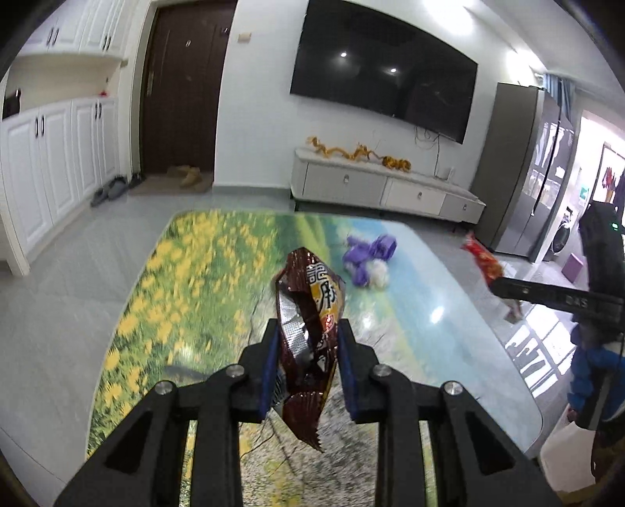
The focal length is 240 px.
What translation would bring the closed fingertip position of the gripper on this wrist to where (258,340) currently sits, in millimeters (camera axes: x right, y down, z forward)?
(-59, 56, 135)

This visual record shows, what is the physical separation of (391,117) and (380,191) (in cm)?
64.3

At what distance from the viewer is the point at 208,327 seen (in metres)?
0.266

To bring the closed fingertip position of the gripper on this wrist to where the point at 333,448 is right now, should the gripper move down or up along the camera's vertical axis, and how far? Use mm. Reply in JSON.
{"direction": "down", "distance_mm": 138}

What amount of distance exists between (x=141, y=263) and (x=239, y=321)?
3.320 feet

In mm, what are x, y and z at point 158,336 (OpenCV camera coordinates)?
(-181, 88, 237)

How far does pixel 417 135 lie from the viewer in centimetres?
166.9

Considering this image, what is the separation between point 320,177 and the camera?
1.509 m

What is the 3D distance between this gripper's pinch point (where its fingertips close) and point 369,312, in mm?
222

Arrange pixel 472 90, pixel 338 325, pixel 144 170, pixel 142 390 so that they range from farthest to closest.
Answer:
pixel 144 170
pixel 472 90
pixel 142 390
pixel 338 325

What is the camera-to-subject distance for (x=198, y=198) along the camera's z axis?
167.8 cm

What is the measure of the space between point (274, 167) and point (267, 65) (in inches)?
31.40

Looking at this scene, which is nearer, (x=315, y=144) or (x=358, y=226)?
(x=358, y=226)

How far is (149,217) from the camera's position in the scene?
52.63 inches

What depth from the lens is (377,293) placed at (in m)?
0.369

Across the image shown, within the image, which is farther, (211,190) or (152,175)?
(152,175)

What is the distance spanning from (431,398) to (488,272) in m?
0.194

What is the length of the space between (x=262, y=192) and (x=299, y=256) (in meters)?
1.800

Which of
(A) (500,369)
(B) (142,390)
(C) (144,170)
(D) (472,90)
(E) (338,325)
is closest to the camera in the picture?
(E) (338,325)

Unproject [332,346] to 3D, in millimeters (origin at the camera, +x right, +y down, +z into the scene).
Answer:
(11, 39, 108)

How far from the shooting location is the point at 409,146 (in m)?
1.723

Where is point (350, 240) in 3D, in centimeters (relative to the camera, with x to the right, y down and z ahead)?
(7.7, -4.2, 43.4)

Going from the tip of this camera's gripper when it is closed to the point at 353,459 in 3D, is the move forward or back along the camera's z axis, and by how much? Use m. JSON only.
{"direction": "forward", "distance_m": 0.034}

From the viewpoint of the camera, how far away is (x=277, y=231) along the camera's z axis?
0.472 meters

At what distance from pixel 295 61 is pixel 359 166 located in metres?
0.878

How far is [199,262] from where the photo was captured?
1.180 feet
